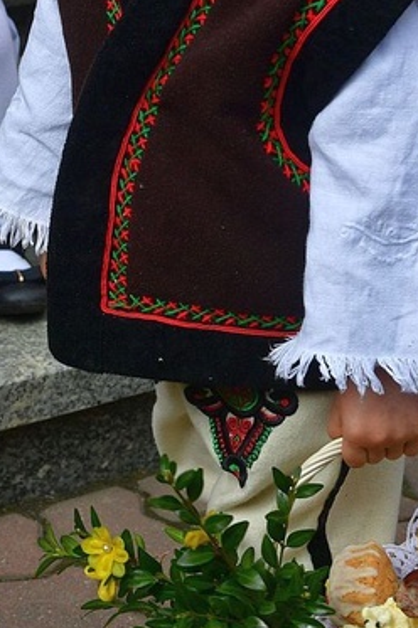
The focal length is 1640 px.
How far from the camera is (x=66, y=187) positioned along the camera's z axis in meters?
2.05

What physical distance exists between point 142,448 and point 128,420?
3.0 inches

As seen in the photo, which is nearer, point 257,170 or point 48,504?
point 257,170

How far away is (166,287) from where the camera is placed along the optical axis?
6.67ft

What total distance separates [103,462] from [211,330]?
1360 millimetres

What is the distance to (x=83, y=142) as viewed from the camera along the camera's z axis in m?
2.03

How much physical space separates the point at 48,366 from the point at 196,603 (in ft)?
4.07

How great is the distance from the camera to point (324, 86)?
190 cm

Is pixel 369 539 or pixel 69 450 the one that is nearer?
pixel 369 539

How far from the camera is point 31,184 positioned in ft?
7.50

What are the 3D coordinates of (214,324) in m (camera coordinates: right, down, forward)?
(0.01, 0.01, 2.03)

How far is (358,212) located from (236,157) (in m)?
0.17

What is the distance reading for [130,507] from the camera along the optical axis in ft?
10.7

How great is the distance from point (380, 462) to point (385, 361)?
256 millimetres

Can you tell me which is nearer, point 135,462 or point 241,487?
point 241,487

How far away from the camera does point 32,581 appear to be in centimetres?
299

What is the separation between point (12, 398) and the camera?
3.15 m

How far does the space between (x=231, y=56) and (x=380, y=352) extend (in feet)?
1.28

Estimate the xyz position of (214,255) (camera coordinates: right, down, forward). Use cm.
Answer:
(1, -7, 200)

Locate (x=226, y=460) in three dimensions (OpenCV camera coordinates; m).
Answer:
(0.02, 0.19, 2.20)

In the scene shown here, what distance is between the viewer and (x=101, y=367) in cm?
208
